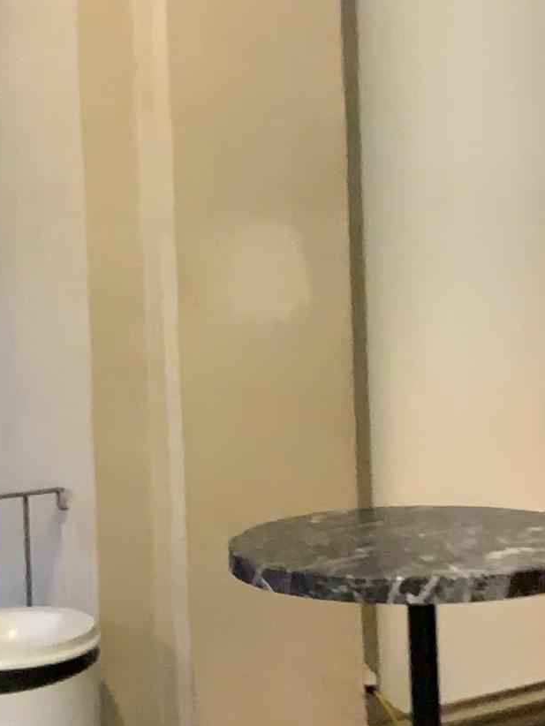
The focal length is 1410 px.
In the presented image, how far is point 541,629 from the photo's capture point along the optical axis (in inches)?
183

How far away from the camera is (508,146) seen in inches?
182

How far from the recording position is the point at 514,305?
467 centimetres

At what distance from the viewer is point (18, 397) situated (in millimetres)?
4221

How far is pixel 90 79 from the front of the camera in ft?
12.4

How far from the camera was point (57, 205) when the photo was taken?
3.83 m

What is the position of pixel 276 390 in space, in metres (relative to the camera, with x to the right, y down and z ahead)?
(0.01, 0.08, 3.86)

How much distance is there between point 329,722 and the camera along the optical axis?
4003 mm

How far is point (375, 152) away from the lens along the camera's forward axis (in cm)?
433

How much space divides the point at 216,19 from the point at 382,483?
1.53 m

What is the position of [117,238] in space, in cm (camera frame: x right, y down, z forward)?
(-41, -33, 376)

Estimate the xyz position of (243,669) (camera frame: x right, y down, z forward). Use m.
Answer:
(-0.08, 0.82, 3.84)

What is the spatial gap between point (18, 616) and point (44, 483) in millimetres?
577

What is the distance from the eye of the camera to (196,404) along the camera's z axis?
147 inches
